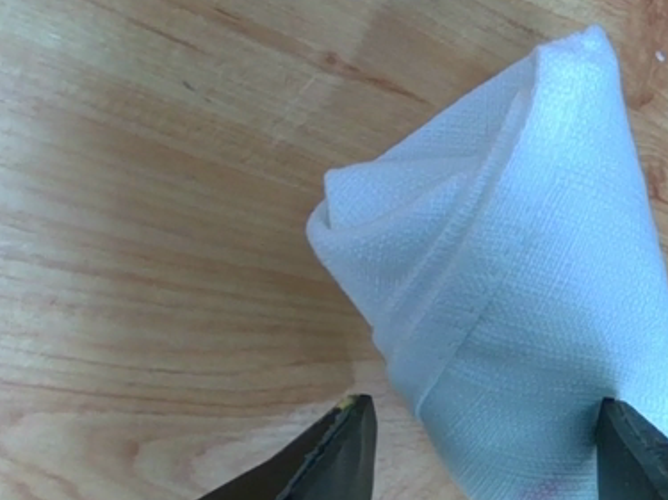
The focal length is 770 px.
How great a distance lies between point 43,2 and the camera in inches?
5.17

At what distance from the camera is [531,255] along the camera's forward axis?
119 millimetres

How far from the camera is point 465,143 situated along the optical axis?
0.126 metres

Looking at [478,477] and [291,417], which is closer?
[478,477]

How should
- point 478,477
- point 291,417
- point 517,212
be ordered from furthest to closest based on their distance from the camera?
point 291,417 → point 478,477 → point 517,212

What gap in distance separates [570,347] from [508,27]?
2.49 inches

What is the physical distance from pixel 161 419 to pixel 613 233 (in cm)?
9.1

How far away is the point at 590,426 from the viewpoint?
5.25 inches

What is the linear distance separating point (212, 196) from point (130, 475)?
5.6 centimetres

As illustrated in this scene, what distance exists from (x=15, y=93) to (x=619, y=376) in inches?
4.30

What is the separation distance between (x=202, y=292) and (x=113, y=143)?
0.097ft

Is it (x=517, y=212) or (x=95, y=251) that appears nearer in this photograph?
(x=517, y=212)

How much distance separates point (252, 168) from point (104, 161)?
0.024 metres

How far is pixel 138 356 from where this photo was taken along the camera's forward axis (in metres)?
0.148

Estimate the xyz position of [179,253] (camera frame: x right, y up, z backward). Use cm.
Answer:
(-2.7, -0.1, -14.5)

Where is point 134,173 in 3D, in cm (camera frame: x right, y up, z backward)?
(-3.3, 1.2, -14.0)

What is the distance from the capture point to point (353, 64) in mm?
143

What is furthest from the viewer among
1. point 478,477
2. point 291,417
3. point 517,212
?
point 291,417

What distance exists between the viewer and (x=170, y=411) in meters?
0.152

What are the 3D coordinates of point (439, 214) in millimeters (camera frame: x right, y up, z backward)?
(16, 6, -120)

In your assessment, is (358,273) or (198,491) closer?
(358,273)

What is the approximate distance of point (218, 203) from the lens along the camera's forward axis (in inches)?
5.68

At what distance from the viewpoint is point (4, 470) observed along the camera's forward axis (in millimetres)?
148
